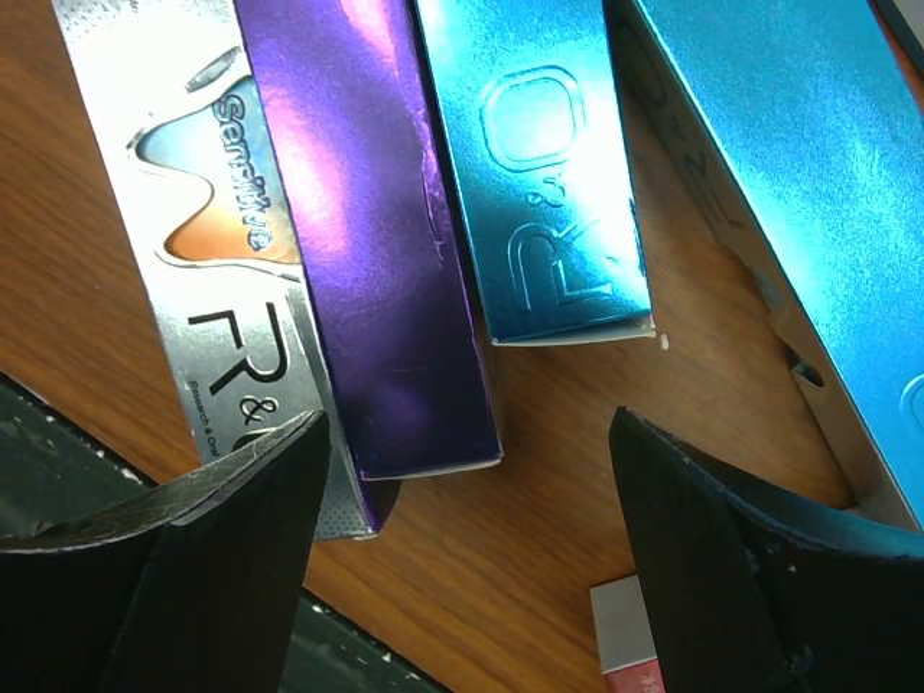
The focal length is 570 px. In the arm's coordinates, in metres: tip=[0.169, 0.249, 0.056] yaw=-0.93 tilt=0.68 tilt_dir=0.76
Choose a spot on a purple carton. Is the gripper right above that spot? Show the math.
Purple carton: pixel (335, 65)
Where the gripper would land: (468, 423)
Offset right in the image ≈ -0.030 m
Offset up in the image ≈ 0.086 m
Image right, in the arm's axes = (cos(yaw), sin(yaw)) = (cos(-0.93), sin(-0.93)) = (0.598, -0.802)
Image up, in the arm's axes = (-sin(yaw), cos(yaw)) = (0.802, 0.598)
Move = offset right * image right + offset up * image up = -0.030 * (0.598, -0.802) + 0.086 * (0.802, 0.598) = (0.051, 0.075) m
Goal = tip + move = (0.169, 0.249) + (0.051, 0.075) = (0.220, 0.324) m
Distance to move = sqrt(0.051^2 + 0.075^2) = 0.091 m
Lined up (within 0.02 m)? 0.091 >= 0.02, so no
